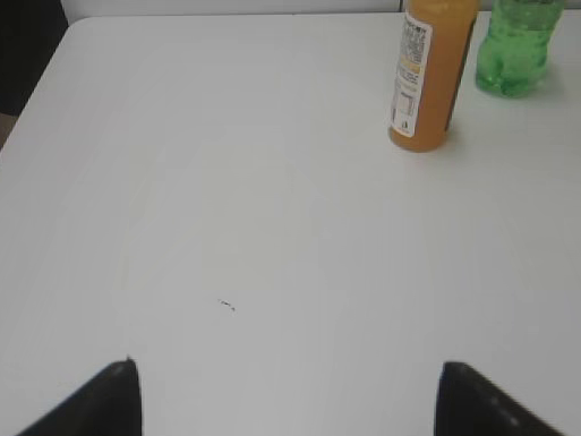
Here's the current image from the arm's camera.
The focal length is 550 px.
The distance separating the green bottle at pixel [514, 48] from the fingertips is 43.8 centimeters.
